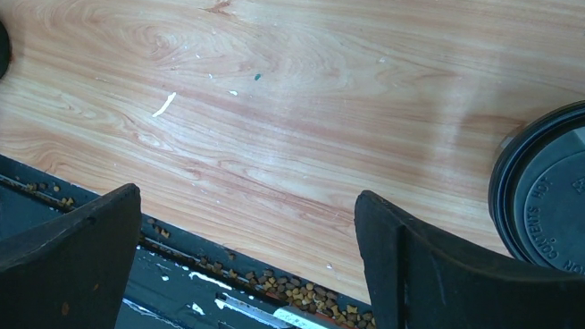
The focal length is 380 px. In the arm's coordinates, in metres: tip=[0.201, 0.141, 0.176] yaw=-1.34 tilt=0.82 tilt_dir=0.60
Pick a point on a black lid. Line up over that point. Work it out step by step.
Black lid: at (567, 182)
Going straight down, the gripper lands at: (331, 146)
Error right in the image ≈ 0.121 m
Error up in the image ≈ 0.000 m
Image right, in the arm's axes = (cos(yaw), sin(yaw)) = (cos(-1.34), sin(-1.34)) = (0.229, -0.973)
Image up, in the arm's axes = (-sin(yaw), cos(yaw)) = (0.973, 0.229)
Move = error right × image right + error up × image up = 0.121 × (0.229, -0.973) + 0.000 × (0.973, 0.229) = (0.028, -0.118) m
Goal = tip + move = (0.201, 0.141) + (0.028, -0.118) = (0.229, 0.023) m
Length of the move = √(0.028² + (-0.118)²) = 0.121 m
Lined up to begin with (within 0.02 m)? 0.121 ≥ 0.02, so no
